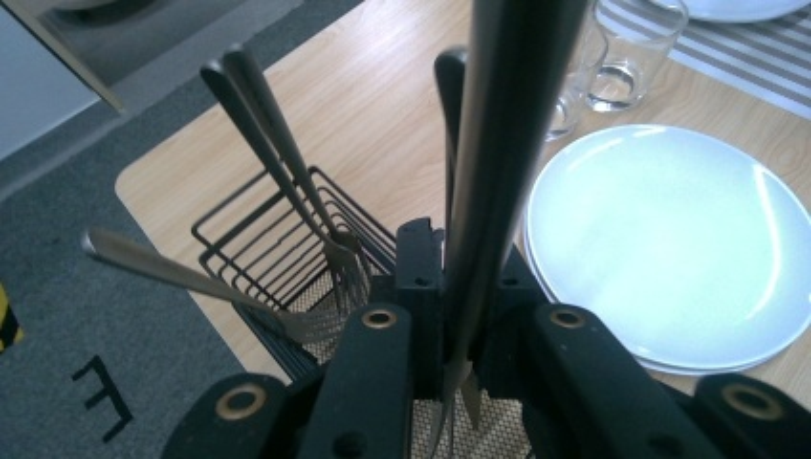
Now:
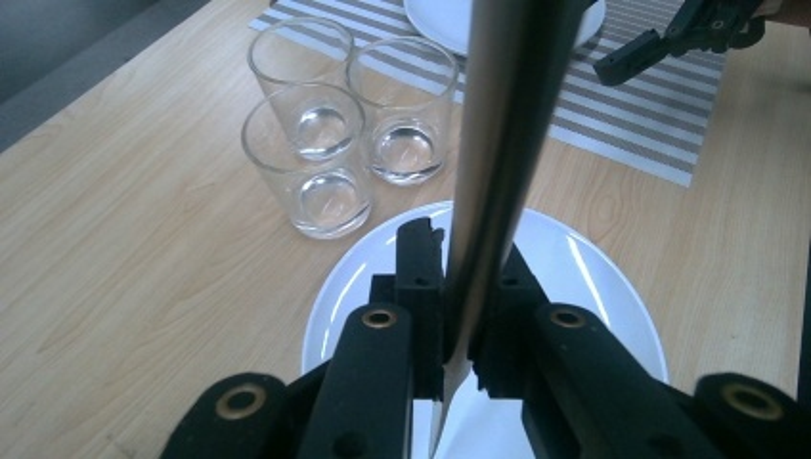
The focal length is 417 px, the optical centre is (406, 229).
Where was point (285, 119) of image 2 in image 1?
hidden
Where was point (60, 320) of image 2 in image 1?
[345, 163]
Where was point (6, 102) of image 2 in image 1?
[210, 24]
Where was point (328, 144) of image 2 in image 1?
hidden
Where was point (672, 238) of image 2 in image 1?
out of view
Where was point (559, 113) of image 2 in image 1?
[756, 73]
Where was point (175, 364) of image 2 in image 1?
[425, 204]
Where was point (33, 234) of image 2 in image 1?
[323, 105]
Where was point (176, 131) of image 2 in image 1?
[421, 46]
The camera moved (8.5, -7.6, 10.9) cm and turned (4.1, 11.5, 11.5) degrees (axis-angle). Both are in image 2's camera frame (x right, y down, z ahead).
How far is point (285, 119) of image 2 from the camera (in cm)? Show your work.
Same point in image 1: hidden, so can't triangulate
Depth ≈ 27.8 cm
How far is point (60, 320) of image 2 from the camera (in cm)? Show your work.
Same point in image 1: (345, 163)
Lens distortion: small
Without the rotation = (345, 163) rotated by (-4.1, -11.5, -11.5) degrees = (247, 213)
Parallax in x = 247 - 60 = 187 px
Pixels from centre = 247 - 406 = -159 px
Depth = (focal length * move right - pixels from centre * move ahead) / parallax = (417 * 8.5 - (-159) * 10.9) / 187 = (3544.5 - (-1733.1)) / 187 = 5277.6 / 187 = 28.2 cm
